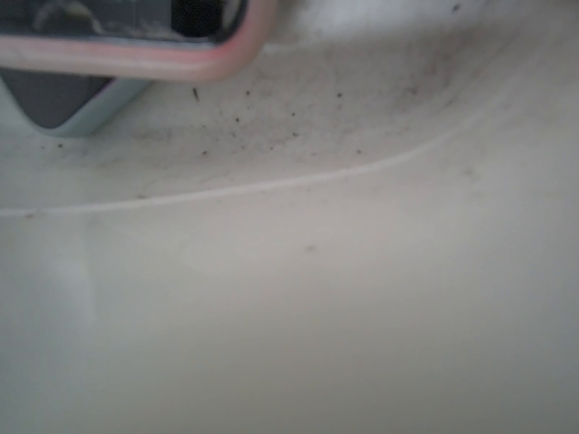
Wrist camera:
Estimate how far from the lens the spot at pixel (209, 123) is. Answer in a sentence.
It's 3.3 inches away.
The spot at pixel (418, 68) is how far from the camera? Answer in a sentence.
I'd say 2.7 inches.
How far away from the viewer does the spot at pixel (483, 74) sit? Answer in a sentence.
The camera is 2.6 inches from the spot at pixel (483, 74).
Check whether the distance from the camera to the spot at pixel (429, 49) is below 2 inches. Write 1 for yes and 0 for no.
0
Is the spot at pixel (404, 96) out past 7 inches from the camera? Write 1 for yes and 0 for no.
0
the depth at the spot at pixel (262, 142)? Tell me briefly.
Depth: 3.2 inches.
